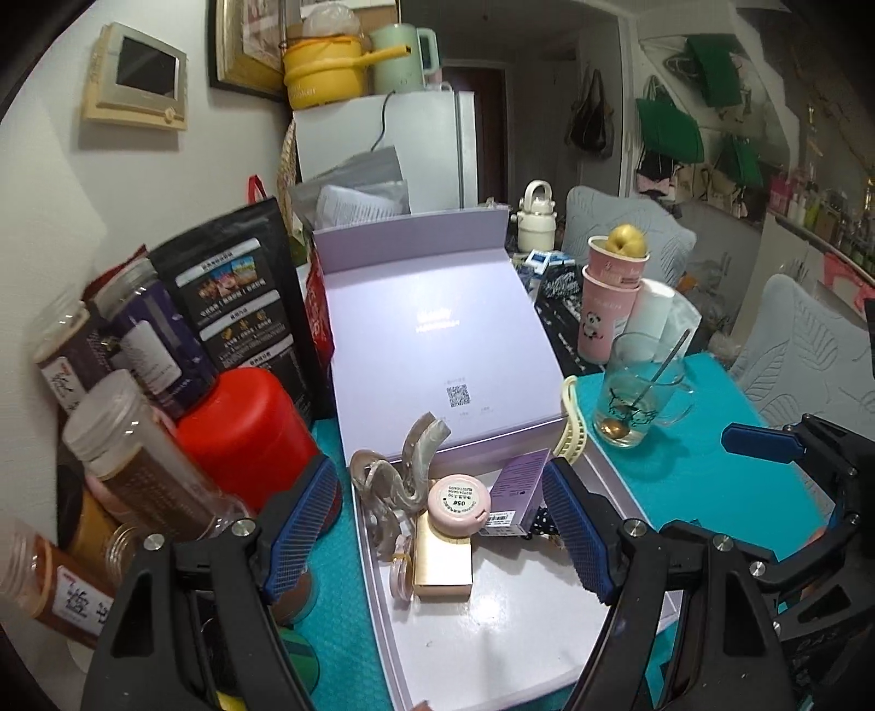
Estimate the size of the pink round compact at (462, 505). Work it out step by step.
Physical span ≈ 4.7 cm
Opposite edges: (427, 505), (490, 505)
Span in pixels = 490 - 427 = 63 px
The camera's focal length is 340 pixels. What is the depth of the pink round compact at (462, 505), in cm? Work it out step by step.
Depth = focal length · physical span / span in pixels = 340 · 4.7 / 63 = 25.4 cm
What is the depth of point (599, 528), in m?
0.073
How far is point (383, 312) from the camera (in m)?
0.343
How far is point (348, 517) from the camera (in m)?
0.298
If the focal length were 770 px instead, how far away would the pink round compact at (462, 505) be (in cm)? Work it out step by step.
Depth = focal length · physical span / span in pixels = 770 · 4.7 / 63 = 57.4 cm
